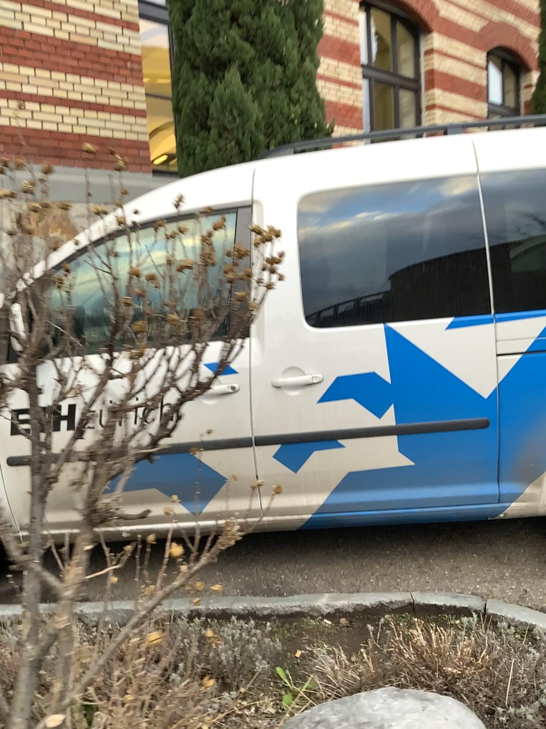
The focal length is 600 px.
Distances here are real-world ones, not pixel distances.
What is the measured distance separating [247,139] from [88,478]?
11.9 ft

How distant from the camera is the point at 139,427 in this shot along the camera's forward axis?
3.56ft

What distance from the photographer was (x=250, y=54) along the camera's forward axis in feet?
14.3

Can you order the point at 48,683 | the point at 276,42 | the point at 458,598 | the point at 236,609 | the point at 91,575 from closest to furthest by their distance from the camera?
the point at 91,575, the point at 48,683, the point at 236,609, the point at 458,598, the point at 276,42

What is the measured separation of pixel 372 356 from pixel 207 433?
70 centimetres

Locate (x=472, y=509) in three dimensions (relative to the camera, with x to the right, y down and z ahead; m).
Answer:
(0.80, 0.61, 2.41)

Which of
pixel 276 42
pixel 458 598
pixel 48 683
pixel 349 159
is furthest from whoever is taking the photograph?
pixel 276 42

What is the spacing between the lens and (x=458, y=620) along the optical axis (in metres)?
2.07

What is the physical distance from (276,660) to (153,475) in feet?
2.49

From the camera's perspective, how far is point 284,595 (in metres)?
2.29

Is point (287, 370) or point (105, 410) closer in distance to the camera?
point (105, 410)

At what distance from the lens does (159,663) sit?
1546 millimetres

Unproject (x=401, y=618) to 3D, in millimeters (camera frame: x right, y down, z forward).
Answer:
(449, 907, 2100)

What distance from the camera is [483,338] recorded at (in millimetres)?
2285

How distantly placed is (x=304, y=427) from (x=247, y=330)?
1.36m

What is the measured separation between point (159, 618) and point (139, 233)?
1237mm

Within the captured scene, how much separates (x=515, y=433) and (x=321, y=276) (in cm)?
96

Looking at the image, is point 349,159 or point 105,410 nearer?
point 105,410

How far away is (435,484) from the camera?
2.40 m

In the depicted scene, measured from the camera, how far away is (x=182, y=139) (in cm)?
461

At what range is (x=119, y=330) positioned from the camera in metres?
1.14

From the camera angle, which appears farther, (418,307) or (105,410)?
(418,307)

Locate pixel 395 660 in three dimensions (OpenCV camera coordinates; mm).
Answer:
(346, 850, 1691)
